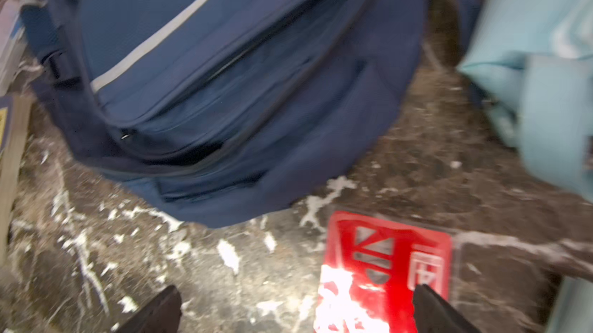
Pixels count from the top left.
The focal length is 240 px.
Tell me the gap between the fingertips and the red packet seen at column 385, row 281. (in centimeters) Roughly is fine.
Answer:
9 centimeters
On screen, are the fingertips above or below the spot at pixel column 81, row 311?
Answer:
above
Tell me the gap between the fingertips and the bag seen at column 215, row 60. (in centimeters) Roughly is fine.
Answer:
13 centimeters
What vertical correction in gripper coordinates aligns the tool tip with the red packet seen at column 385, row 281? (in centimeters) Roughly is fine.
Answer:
down by 6 centimeters
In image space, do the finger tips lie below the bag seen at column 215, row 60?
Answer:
yes
